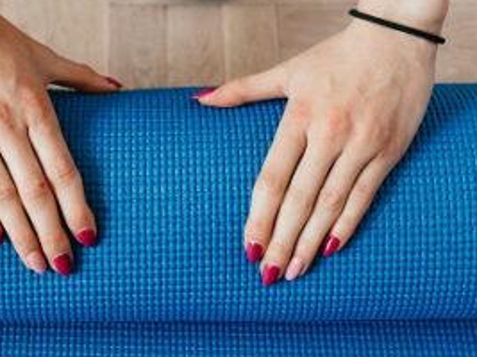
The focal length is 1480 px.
The black beaded bracelet at x=397, y=25 lies at roughly 0.83 metres from the camera.
In the real world, the longest dimension of the black beaded bracelet at x=397, y=25 is about 0.05 metres.
